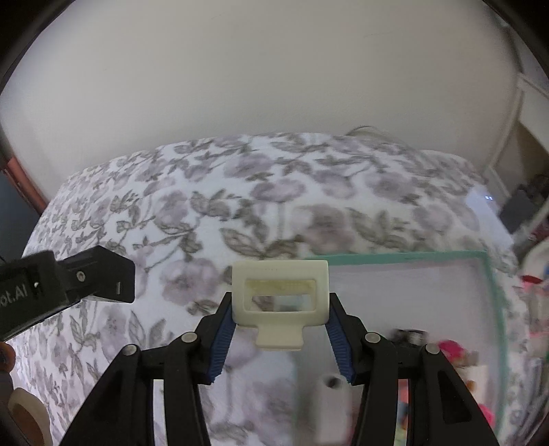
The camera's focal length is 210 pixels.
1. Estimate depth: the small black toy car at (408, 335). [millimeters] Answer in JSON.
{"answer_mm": 137}
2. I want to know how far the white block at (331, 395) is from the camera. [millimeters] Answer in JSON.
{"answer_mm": 111}
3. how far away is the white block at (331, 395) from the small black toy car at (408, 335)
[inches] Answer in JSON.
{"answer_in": 3.1}
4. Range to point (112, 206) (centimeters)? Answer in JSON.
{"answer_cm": 31.1}
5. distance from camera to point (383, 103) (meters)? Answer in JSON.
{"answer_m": 0.292}
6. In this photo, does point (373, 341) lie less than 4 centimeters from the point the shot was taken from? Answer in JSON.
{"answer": false}
